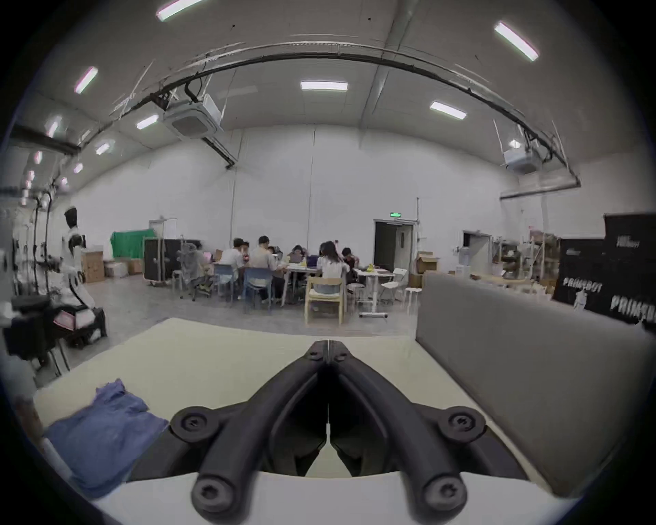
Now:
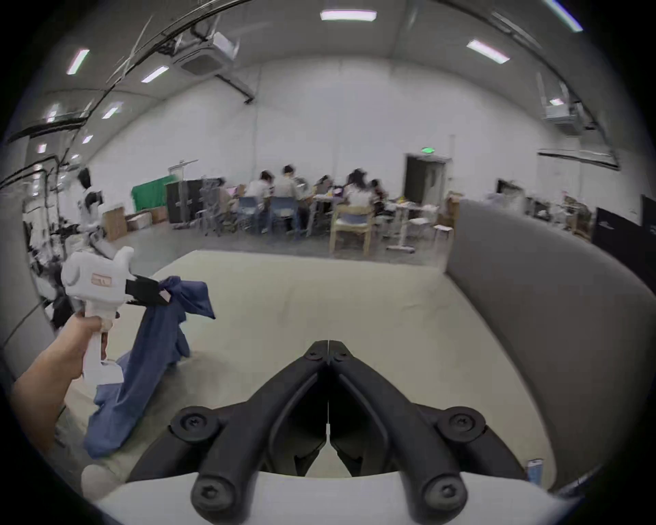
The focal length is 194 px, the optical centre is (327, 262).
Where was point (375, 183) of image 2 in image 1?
[347, 250]
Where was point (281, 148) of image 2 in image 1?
[257, 214]
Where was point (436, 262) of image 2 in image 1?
[408, 326]
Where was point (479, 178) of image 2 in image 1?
[446, 234]
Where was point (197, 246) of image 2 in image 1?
[172, 309]
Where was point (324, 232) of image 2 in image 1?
[298, 301]
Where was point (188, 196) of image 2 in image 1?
[166, 253]
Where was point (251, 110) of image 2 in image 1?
[231, 175]
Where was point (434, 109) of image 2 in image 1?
[401, 174]
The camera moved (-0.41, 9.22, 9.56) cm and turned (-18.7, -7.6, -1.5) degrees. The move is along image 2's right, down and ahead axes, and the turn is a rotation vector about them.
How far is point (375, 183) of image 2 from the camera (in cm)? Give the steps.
Same point in image 1: (347, 250)
Lens distortion: too large to triangulate
Estimated depth ≈ 376.6 cm
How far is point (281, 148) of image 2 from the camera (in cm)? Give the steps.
Same point in image 1: (257, 214)
Lens distortion: too large to triangulate
Estimated depth ≈ 522.6 cm
